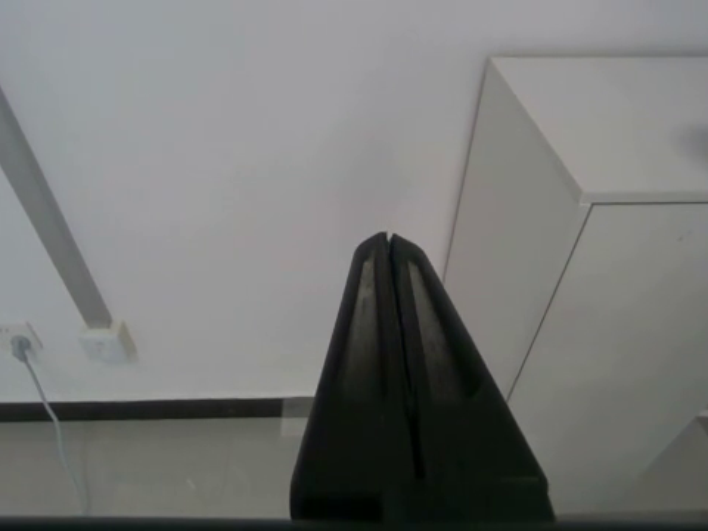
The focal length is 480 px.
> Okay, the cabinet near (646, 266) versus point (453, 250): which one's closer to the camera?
the cabinet near (646, 266)
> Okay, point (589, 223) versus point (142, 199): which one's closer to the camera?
point (589, 223)
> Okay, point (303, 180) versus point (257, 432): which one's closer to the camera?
point (303, 180)
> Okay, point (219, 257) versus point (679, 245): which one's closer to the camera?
point (679, 245)
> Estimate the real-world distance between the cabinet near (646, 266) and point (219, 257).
493 millimetres
